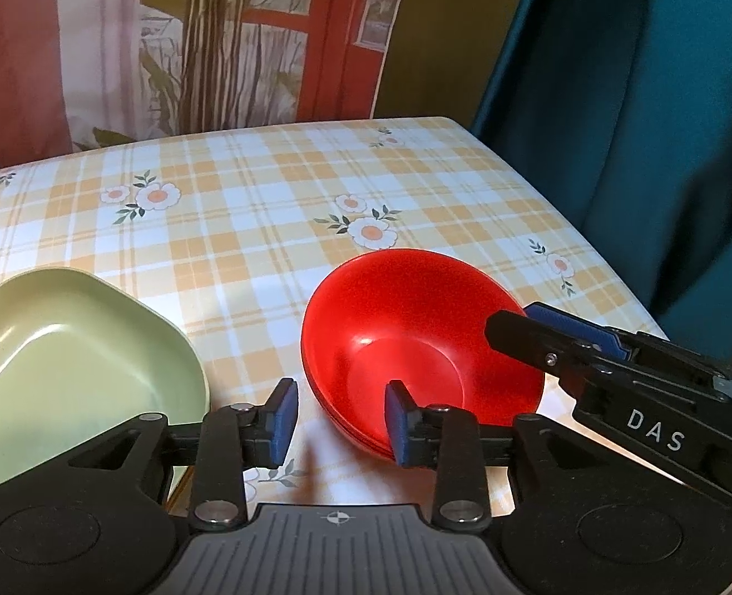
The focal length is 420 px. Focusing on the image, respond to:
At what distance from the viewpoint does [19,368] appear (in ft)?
0.566

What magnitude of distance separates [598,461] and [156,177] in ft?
1.229

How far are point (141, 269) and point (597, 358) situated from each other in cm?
27.3

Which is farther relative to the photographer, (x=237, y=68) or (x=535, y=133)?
(x=535, y=133)

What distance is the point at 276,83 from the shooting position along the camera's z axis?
446mm

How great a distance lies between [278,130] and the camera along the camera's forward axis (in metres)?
0.430

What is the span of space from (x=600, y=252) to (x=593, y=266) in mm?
47

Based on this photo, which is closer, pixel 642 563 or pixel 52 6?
pixel 642 563

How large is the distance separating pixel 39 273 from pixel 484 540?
235mm

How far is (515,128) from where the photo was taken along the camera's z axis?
0.536m

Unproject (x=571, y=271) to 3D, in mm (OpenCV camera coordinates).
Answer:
(197, -24, 364)

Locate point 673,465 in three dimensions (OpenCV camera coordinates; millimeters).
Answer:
(95, 51, 93)

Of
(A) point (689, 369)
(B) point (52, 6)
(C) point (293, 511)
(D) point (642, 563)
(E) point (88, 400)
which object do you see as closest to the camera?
(D) point (642, 563)

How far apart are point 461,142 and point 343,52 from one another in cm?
18.9

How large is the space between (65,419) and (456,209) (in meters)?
0.358

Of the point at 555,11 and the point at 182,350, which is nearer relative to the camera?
the point at 182,350

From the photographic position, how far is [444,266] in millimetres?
221

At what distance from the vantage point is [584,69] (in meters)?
0.381

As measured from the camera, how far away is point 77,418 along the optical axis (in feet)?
0.576

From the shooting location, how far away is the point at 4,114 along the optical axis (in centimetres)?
31.5

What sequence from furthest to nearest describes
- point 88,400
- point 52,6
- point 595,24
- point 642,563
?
1. point 595,24
2. point 52,6
3. point 88,400
4. point 642,563

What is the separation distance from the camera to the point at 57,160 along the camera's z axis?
1.049ft

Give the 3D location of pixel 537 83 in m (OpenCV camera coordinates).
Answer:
(0.240, -0.291, 0.481)
